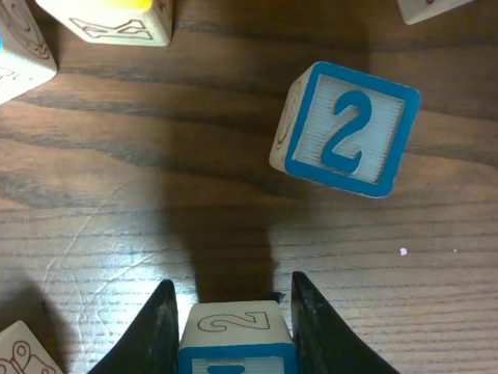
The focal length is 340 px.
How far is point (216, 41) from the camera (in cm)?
11.3
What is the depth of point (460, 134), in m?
0.12
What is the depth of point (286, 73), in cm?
11.4
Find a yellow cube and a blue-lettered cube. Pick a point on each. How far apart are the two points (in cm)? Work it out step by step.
Yellow cube: at (130, 22), depth ≈ 9.0 cm
Blue-lettered cube: at (236, 337), depth ≈ 8.5 cm
Gap across the image ≈ 8.7 cm
Depth gap = 9.0 - 8.5 = 0.5 cm
Distance = sqrt(gap across the image^2 + depth gap^2) = sqrt(8.7^2 + 0.5^2) = 8.7 cm
